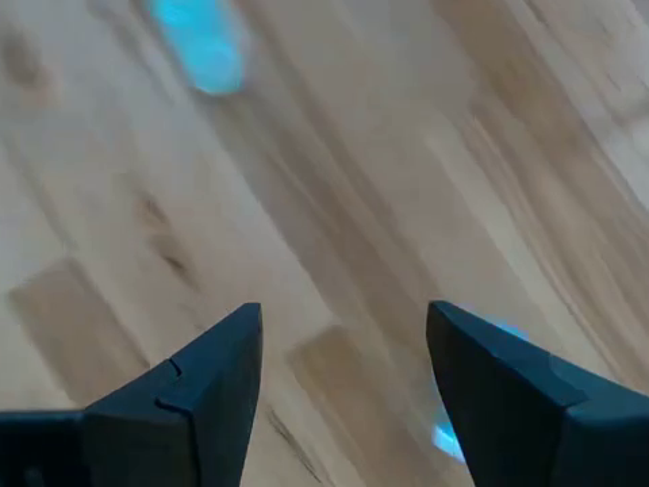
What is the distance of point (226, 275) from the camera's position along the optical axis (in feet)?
0.72

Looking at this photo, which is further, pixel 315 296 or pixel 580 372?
pixel 315 296

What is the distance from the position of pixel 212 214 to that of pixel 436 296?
0.395ft

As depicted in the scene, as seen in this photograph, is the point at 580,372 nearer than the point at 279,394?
Yes

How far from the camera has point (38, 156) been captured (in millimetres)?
219

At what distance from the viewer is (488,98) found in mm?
233

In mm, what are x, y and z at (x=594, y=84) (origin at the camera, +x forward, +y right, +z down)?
(236, 143, -85)

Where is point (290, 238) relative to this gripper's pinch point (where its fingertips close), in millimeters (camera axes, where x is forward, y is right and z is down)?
(113, -25, -21)

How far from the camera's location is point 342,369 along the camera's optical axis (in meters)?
0.22

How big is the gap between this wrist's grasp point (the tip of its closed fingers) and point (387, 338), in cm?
11.8

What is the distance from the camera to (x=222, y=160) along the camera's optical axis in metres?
0.22

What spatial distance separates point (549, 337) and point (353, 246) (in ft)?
0.36

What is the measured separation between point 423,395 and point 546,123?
0.15 metres

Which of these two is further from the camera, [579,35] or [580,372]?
[579,35]

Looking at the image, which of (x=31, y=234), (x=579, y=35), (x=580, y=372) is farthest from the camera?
(x=579, y=35)

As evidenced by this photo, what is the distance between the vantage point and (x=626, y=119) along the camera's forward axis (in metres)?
0.24

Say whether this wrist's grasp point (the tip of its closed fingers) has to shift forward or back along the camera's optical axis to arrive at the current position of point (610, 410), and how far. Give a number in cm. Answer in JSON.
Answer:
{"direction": "back", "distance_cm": 5.1}

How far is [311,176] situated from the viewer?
0.739 feet

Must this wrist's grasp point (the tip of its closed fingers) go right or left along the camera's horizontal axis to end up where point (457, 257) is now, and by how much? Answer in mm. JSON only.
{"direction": "right", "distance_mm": 61}

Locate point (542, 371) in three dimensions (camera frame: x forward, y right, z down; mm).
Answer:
(71, 35, 20)

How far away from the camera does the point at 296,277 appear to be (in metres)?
0.22

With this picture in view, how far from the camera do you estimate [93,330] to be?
0.21 metres

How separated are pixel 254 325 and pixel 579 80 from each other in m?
0.23

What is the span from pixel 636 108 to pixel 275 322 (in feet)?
0.72

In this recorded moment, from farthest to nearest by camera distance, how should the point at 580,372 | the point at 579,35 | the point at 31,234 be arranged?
the point at 579,35 > the point at 31,234 > the point at 580,372

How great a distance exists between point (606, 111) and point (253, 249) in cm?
20.0

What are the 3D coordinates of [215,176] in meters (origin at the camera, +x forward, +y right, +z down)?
(0.223, -0.056, -0.034)
